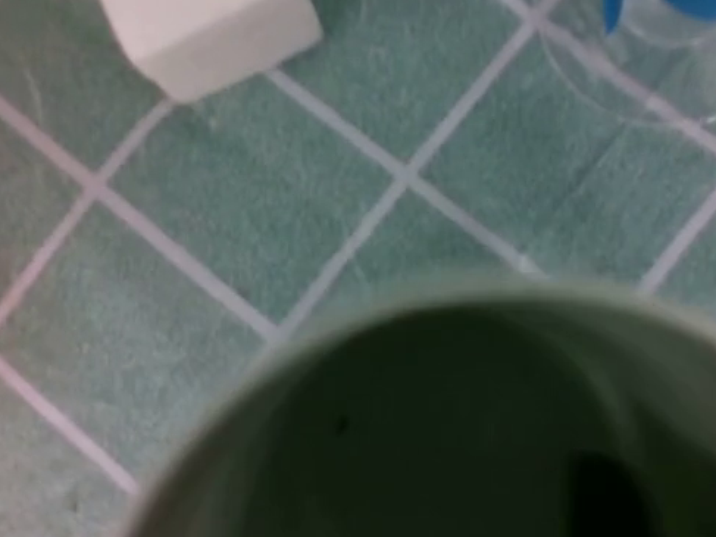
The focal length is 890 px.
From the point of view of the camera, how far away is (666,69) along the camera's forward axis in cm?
19.2

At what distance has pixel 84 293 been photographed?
0.660 ft

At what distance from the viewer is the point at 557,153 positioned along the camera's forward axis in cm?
19.2

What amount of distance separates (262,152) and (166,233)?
28mm

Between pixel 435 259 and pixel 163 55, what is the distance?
0.07 metres

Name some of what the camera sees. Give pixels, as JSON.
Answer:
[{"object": "sage green cup", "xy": [512, 481]}]

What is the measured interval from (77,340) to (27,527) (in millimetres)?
41

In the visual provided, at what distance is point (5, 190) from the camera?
8.13 inches

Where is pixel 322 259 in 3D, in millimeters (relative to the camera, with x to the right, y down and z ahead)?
(-8, -2, 195)

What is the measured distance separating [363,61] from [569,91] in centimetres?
4.6

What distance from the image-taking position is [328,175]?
198 millimetres

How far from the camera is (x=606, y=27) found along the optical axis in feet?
0.63

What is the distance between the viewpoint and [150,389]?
0.20 m

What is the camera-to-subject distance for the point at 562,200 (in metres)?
0.19

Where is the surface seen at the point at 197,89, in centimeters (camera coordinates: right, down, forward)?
(-3.5, -4.0, 19.8)
